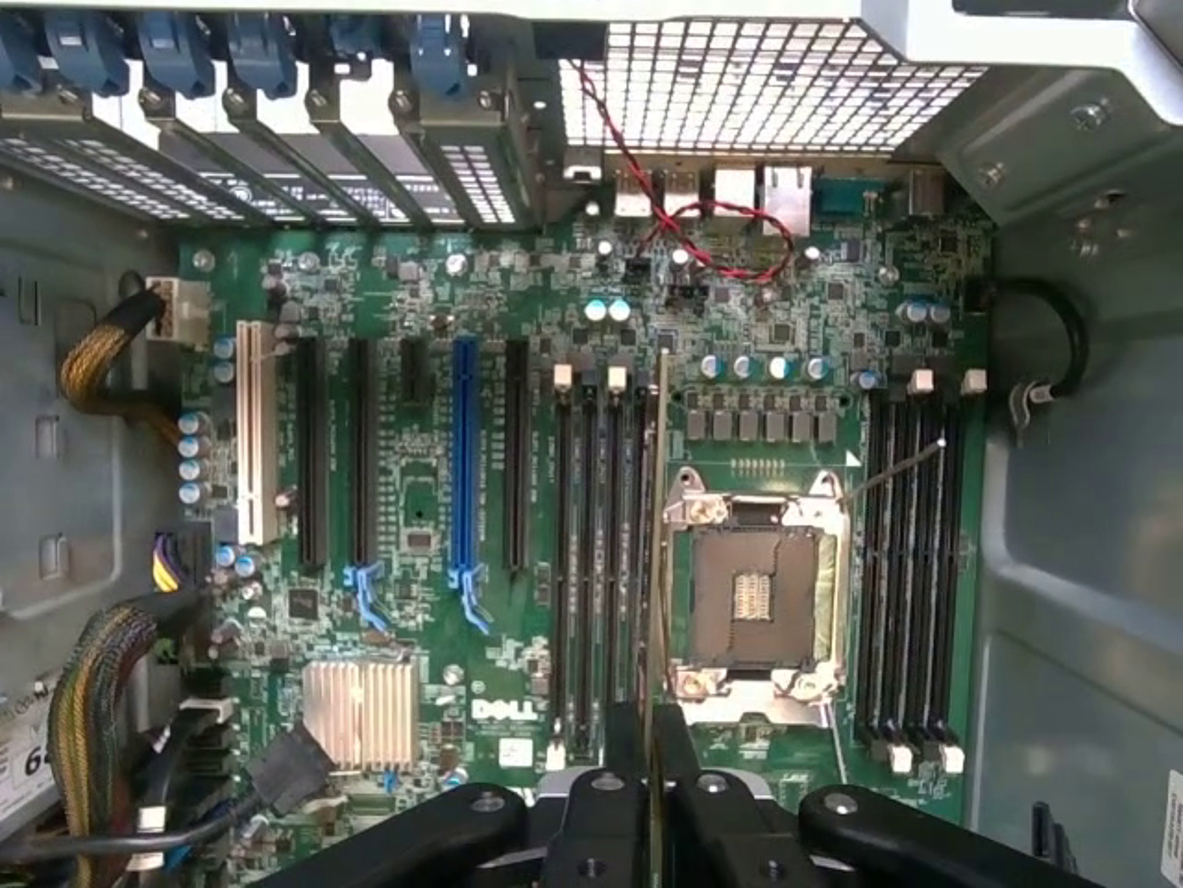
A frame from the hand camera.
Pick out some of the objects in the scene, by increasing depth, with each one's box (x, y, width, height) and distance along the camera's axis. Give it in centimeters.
1. blue plastic clip: [139, 11, 77, 87], 16.2 cm
2. blue plastic clip: [227, 13, 71, 87], 16.3 cm
3. blue plastic clip: [44, 9, 85, 87], 16.3 cm
4. blue plastic clip: [410, 15, 60, 83], 16.3 cm
5. blue plastic clip: [329, 15, 54, 44], 17.0 cm
6. black yellow cable bundle: [59, 274, 122, 172], 22.4 cm
7. red wire: [575, 65, 220, 220], 26.0 cm
8. blue expansion slot: [449, 337, 41, 298], 28.7 cm
9. black RAM slot: [348, 339, 31, 227], 28.7 cm
10. black RAM slot: [294, 339, 35, 233], 28.8 cm
11. black RAM slot: [878, 401, 39, 341], 28.9 cm
12. green motherboard: [179, 179, 812, 703], 28.9 cm
13. black RAM slot: [549, 392, 24, 333], 29.0 cm
14. black RAM slot: [904, 398, 37, 346], 29.0 cm
15. black RAM slot: [928, 403, 37, 341], 29.0 cm
16. black RAM slot: [503, 339, 28, 235], 29.3 cm
17. black RAM slot: [601, 396, 24, 311], 29.4 cm
18. black RAM slot: [856, 392, 35, 350], 29.4 cm

